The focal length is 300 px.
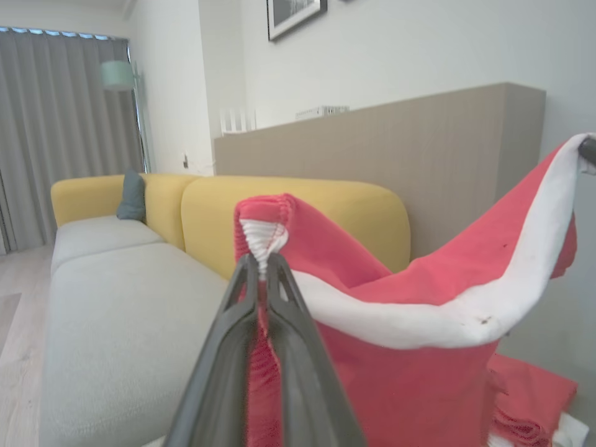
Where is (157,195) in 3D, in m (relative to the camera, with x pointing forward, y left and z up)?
(1.856, 0.896, 0.179)

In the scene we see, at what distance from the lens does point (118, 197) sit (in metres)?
2.38

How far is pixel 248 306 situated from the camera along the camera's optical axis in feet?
0.25

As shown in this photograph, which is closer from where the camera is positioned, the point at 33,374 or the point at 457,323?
the point at 457,323

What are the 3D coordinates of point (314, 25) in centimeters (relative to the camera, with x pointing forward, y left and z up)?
(142.4, -7.3, 90.6)

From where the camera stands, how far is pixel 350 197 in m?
0.75

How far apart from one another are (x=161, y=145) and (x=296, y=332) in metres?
3.03

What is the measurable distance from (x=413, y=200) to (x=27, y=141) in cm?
354.4

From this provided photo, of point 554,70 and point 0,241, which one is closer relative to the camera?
point 554,70

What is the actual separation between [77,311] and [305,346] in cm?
98.7

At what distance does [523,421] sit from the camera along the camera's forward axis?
0.39 m

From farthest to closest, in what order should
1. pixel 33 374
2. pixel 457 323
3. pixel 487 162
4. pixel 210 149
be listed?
pixel 210 149 > pixel 33 374 > pixel 487 162 > pixel 457 323

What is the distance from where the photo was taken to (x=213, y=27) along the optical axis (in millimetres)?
1773

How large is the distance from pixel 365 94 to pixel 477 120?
24.54 inches

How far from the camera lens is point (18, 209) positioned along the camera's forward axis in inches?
104.59

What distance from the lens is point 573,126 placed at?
0.80 m

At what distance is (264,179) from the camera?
1.11 meters

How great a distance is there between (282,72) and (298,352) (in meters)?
1.79

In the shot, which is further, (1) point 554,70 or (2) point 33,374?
(2) point 33,374

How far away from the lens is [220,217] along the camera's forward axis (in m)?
1.15

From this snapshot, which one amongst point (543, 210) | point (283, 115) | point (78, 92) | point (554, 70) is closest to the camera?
point (543, 210)

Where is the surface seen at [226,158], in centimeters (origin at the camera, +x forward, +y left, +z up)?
(175.6, 41.9, 38.4)

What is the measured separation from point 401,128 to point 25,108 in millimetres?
3510
